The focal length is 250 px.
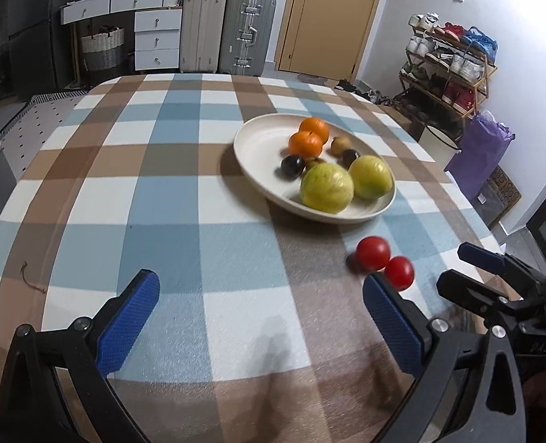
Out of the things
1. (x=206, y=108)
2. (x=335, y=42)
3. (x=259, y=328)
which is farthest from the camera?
(x=335, y=42)

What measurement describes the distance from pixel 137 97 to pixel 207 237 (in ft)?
1.072

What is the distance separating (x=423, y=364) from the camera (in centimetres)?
5.7

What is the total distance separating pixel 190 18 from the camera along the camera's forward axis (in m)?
1.154

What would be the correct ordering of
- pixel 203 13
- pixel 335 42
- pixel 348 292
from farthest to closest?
pixel 335 42 > pixel 203 13 > pixel 348 292

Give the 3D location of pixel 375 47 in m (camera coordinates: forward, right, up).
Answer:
(1.881, 1.092, 1.761)

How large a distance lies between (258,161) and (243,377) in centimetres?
21.8

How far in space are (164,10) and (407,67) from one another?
1775 millimetres

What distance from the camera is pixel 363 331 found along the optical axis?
168mm

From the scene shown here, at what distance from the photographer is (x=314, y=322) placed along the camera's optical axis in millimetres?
168

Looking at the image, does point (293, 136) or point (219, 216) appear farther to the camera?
point (293, 136)

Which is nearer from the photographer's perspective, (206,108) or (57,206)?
(57,206)

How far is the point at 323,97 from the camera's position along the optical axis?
49.2 cm

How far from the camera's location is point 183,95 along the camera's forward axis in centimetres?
36.9

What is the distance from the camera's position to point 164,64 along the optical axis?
1.385 meters

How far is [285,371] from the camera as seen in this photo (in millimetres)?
140

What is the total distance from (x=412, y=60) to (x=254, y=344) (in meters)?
2.106

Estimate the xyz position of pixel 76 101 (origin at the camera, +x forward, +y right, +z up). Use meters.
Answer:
(1.102, -1.336, 0.785)

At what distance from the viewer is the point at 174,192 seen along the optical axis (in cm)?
22.0

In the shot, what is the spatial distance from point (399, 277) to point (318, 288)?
70 mm

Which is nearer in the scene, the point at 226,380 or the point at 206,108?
the point at 226,380

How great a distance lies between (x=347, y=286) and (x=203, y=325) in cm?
11.8

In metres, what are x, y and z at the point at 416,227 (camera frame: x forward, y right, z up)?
(0.264, 0.176, -0.011)
